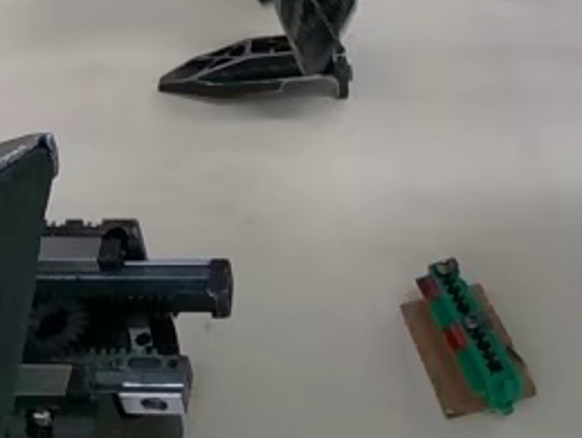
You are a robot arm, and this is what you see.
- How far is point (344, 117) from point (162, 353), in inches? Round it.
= 6
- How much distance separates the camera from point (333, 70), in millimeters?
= 354
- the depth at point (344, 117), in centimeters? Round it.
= 35
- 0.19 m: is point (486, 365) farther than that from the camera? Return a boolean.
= true
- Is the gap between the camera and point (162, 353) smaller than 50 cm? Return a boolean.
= true
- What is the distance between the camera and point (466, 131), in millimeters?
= 337
